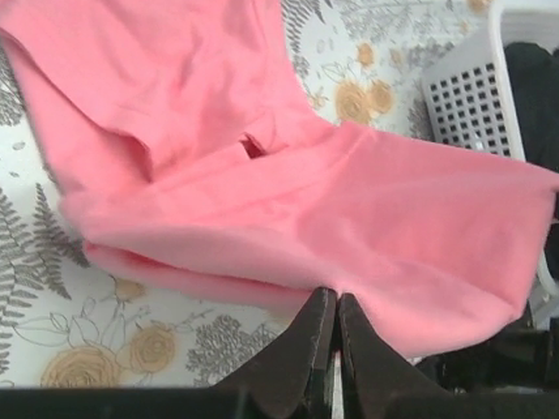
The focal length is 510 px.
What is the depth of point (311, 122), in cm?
36.1
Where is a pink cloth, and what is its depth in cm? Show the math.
Location: (208, 187)
Edge pixels: (4, 46), (552, 199)
Apparent size = √((552 - 4)² + (199 - 46)²) = 569 px
Physical size ≈ 28.7 cm
Distance from the camera = focal length × physical size / apparent size = 510 × 28.7 / 569 = 25.7 cm
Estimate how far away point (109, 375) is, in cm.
27.7
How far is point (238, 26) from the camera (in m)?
0.342
